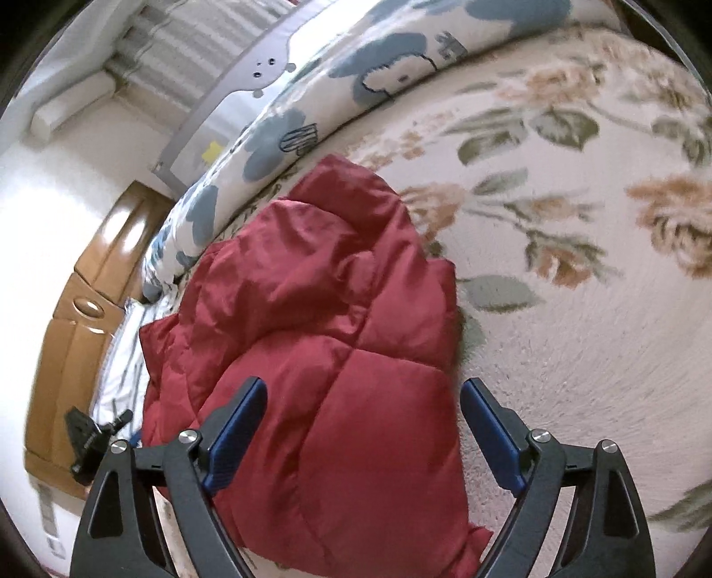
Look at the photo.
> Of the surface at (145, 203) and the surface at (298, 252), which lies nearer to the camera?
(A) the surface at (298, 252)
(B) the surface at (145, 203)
(A)
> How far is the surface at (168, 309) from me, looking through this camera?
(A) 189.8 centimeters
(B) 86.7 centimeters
(B)
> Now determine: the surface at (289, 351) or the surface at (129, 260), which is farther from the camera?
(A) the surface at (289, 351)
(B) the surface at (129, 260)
(B)
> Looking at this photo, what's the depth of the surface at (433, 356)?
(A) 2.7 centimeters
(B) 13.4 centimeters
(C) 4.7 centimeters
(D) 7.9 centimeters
(B)
